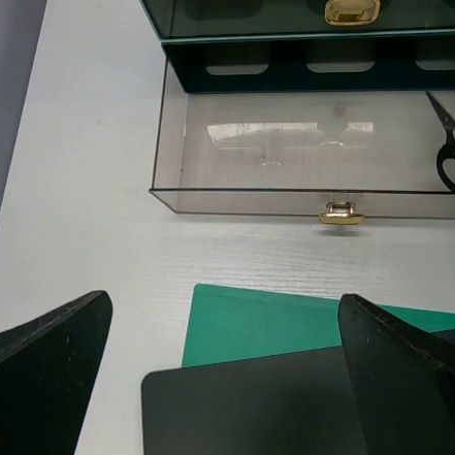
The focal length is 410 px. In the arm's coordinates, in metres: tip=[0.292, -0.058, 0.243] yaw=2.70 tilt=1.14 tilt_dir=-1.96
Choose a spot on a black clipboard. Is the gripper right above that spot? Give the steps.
Black clipboard: pixel (305, 423)
Spot straight below the gripper: (264, 336)
Gap right in the image: about 0.035 m
Gap up in the image: about -0.074 m
Image right, in the arm's axes = (cos(yaw), sin(yaw)) = (cos(2.70), sin(2.70)) = (-0.904, 0.427)
Image up, in the arm's axes = (-sin(yaw), cos(yaw)) = (-0.427, -0.904)
Move = gap right * image right + gap up * image up = 0.035 * (-0.904, 0.427) + (-0.074) * (-0.427, -0.904) = (0.000, 0.082) m
Target = tip + move = (0.292, -0.058) + (0.000, 0.082) = (0.292, 0.024) m
Distance to move = sqrt(0.000^2 + 0.082^2) = 0.082 m
Lined up (within 0.02 m)? 0.082 >= 0.02, so no
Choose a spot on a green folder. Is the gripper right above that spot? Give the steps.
Green folder: pixel (254, 320)
Spot straight below the gripper: (264, 336)
Gap right in the image: about -0.009 m
Gap up in the image: about 0.015 m
Image right, in the arm's axes = (cos(yaw), sin(yaw)) = (cos(2.70), sin(2.70)) = (-0.904, 0.427)
Image up, in the arm's axes = (-sin(yaw), cos(yaw)) = (-0.427, -0.904)
Move = gap right * image right + gap up * image up = -0.009 * (-0.904, 0.427) + 0.015 * (-0.427, -0.904) = (0.002, -0.017) m
Target = tip + move = (0.292, -0.058) + (0.002, -0.017) = (0.294, -0.075) m
Distance to move = sqrt(0.002^2 + (-0.017)^2) = 0.017 m
Lined up (within 0.02 m)? 0.017 < 0.02, so yes
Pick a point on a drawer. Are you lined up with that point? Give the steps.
Drawer: pixel (326, 155)
Spot straight below the gripper: (264, 336)
Gap right in the image: about 0.065 m
Gap up in the image: about 0.177 m
Image right, in the arm's axes = (cos(yaw), sin(yaw)) = (cos(2.70), sin(2.70)) = (-0.904, 0.427)
Image up, in the arm's axes = (-sin(yaw), cos(yaw)) = (-0.427, -0.904)
Move = gap right * image right + gap up * image up = 0.065 * (-0.904, 0.427) + 0.177 * (-0.427, -0.904) = (-0.134, -0.132) m
Target = tip + move = (0.292, -0.058) + (-0.134, -0.132) = (0.158, -0.190) m
Distance to move = sqrt((-0.134)^2 + (-0.132)^2) = 0.188 m
Lined up (within 0.02 m)? 0.188 >= 0.02, so no
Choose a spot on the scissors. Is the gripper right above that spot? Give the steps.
Scissors: pixel (450, 144)
Spot straight below the gripper: (264, 336)
Gap right in the image: about 0.159 m
Gap up in the image: about 0.149 m
Image right, in the arm's axes = (cos(yaw), sin(yaw)) = (cos(2.70), sin(2.70)) = (-0.904, 0.427)
Image up, in the arm's axes = (-sin(yaw), cos(yaw)) = (-0.427, -0.904)
Move = gap right * image right + gap up * image up = 0.159 * (-0.904, 0.427) + 0.149 * (-0.427, -0.904) = (-0.207, -0.067) m
Target = tip + move = (0.292, -0.058) + (-0.207, -0.067) = (0.085, -0.125) m
Distance to move = sqrt((-0.207)^2 + (-0.067)^2) = 0.218 m
Lined up (within 0.02 m)? 0.218 >= 0.02, so no
